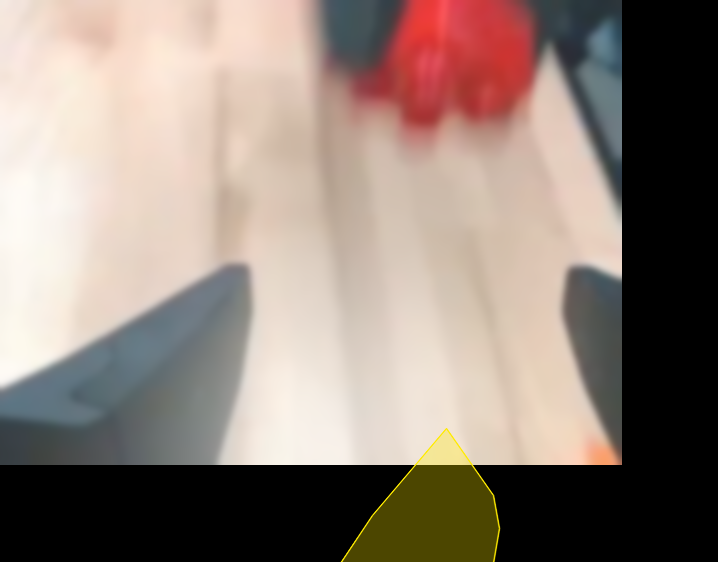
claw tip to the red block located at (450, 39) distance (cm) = 4.8
